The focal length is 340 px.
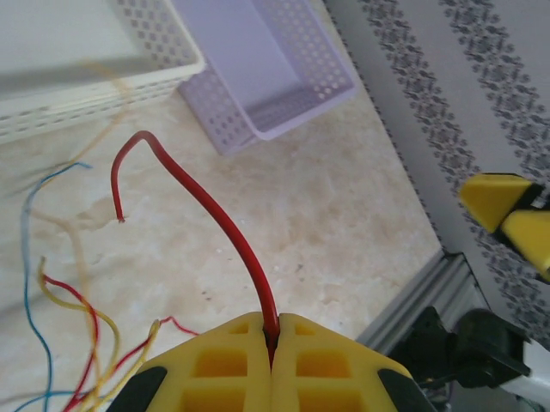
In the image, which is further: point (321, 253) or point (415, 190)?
point (415, 190)

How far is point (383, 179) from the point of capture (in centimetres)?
64.4

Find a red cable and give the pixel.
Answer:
[224, 225]

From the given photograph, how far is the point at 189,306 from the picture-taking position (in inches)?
13.59

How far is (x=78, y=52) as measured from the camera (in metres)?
0.353

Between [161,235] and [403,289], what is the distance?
0.422 m

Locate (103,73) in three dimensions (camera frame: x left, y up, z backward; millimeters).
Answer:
(180, 147, -364)

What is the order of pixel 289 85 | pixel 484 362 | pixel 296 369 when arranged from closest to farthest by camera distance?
pixel 296 369
pixel 484 362
pixel 289 85

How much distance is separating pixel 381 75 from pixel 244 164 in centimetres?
48.4

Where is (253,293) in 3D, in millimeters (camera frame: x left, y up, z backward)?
(19, -100, -395)

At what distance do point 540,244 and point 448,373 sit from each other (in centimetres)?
31.8

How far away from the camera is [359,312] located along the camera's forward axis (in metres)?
0.492

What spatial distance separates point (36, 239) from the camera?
11.17 inches

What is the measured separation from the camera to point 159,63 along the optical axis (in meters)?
0.386

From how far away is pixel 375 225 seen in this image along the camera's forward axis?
583 mm

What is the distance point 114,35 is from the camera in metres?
0.385

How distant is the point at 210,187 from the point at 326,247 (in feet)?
0.639

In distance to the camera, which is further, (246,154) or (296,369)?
(246,154)
